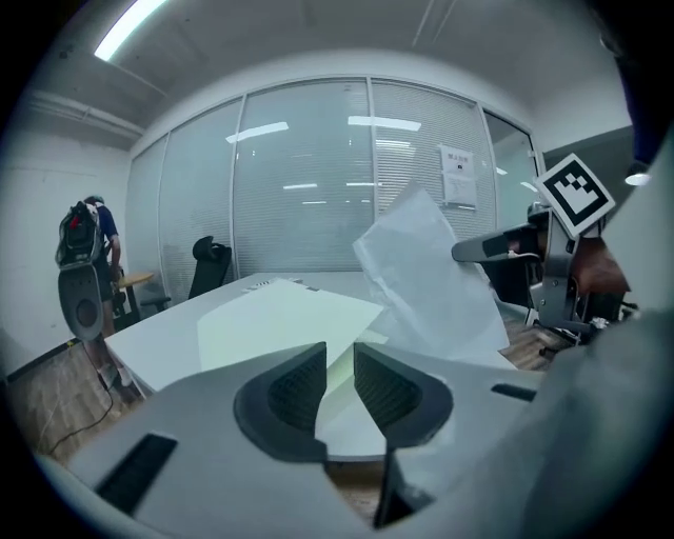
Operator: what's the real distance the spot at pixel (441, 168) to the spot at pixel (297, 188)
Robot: 1081 millimeters
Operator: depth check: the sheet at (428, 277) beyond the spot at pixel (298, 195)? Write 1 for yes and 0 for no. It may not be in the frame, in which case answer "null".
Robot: 0
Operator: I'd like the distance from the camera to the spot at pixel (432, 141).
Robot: 927 millimeters
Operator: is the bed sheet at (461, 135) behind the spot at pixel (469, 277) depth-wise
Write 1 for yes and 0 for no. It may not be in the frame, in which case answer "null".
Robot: null
